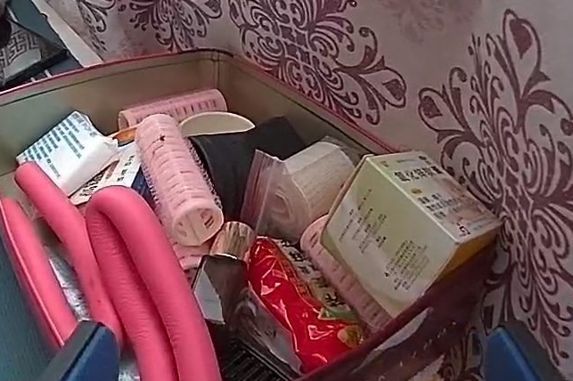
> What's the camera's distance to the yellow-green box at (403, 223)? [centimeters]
20.1 cm
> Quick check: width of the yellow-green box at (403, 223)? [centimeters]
5.7 cm
